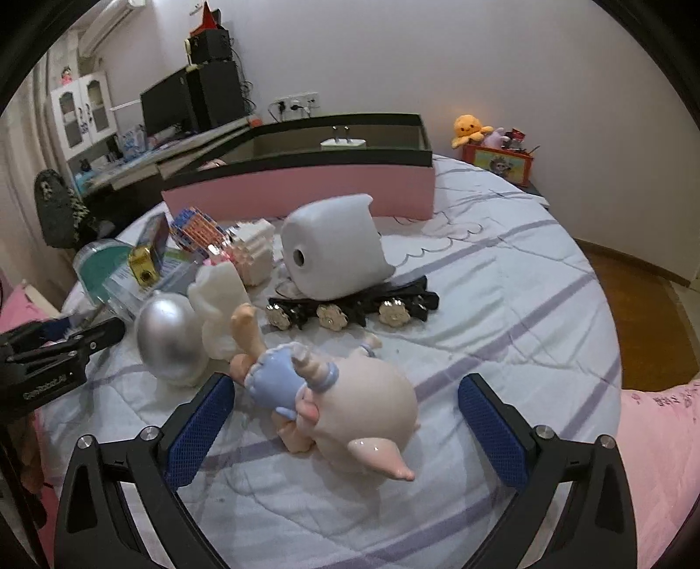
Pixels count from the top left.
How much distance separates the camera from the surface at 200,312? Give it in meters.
0.099 meters
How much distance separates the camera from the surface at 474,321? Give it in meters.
0.128 meters
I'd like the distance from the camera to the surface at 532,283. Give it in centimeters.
14.1 centimeters
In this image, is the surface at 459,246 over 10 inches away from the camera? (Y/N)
N
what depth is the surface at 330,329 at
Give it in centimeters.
13.6 centimeters
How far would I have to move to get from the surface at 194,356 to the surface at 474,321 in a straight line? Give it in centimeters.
13.7 centimeters
